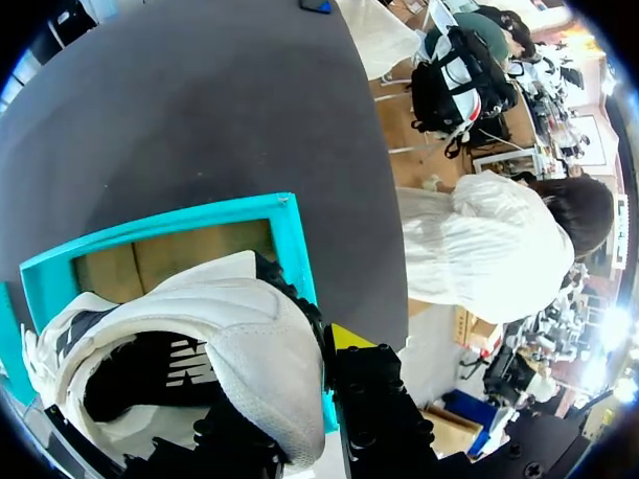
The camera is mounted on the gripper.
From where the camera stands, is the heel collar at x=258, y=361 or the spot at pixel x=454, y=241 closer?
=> I'd say the heel collar at x=258, y=361.
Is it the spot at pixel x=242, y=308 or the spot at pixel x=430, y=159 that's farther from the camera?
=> The spot at pixel x=430, y=159 is further.
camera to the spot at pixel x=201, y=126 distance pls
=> 26.8 cm.
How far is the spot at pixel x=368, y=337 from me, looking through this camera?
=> Maybe 38.4 cm.
